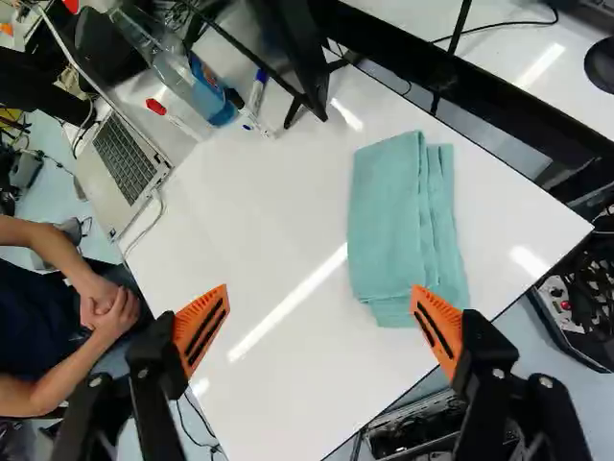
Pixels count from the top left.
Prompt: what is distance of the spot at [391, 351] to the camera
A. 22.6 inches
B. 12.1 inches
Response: B. 12.1 inches

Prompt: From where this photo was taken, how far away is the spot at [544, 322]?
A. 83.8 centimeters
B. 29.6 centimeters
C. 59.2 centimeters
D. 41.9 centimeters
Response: A. 83.8 centimeters

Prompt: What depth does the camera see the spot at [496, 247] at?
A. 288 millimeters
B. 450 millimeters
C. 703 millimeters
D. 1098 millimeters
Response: A. 288 millimeters

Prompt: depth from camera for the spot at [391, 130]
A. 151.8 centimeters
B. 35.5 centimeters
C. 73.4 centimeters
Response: B. 35.5 centimeters

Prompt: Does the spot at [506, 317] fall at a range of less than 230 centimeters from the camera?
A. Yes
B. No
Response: A. Yes

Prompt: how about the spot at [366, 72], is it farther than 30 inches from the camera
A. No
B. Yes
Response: A. No

